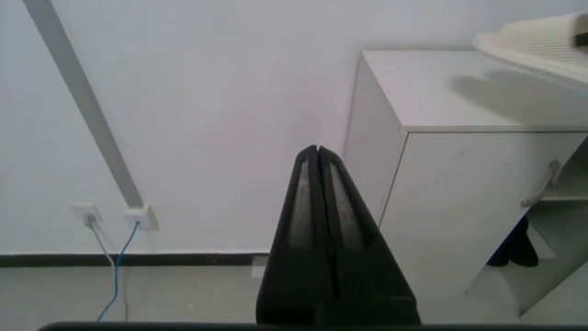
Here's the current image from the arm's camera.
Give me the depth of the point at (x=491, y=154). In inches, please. 16.3in
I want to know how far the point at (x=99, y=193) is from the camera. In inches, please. 34.8in
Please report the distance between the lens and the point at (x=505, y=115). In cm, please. 40.4cm
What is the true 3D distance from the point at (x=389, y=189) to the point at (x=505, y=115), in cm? 18.3cm
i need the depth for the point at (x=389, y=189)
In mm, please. 456mm
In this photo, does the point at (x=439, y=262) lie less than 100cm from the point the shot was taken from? Yes
